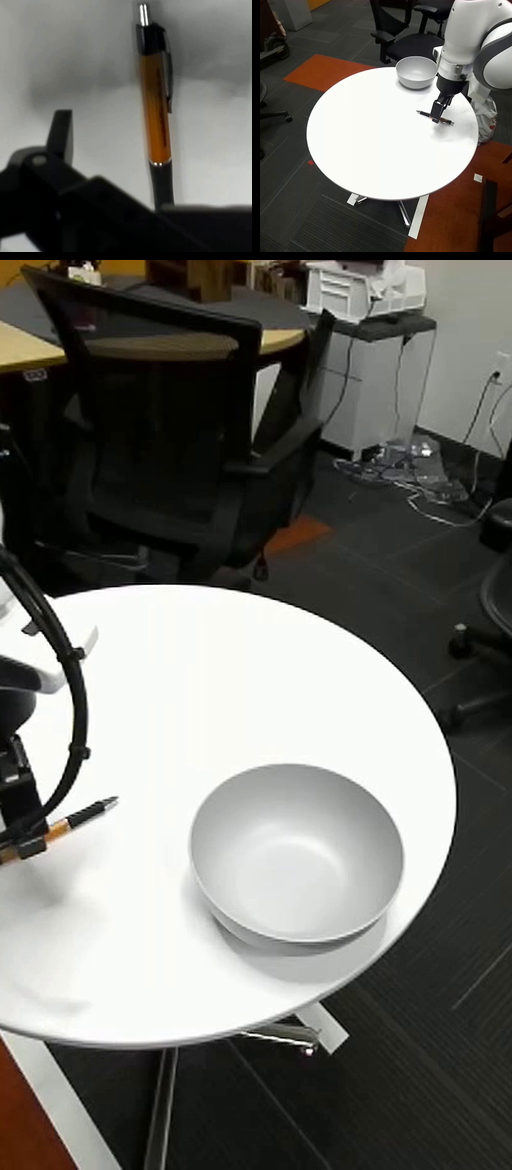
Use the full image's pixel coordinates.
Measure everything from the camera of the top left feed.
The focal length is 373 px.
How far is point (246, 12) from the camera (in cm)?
18.1
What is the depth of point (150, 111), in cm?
19.2
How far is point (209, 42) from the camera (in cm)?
18.7
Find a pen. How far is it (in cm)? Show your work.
Pixel: (156, 106)
Edge pixels: (143, 106), (171, 104)
Apparent span = √((171 − 143)² + (106 − 104)²) = 28 px
Physical span ≈ 1.5 cm
Depth = focal length × physical span ÷ apparent span = 373 × 1.5 ÷ 28 = 20.0 cm
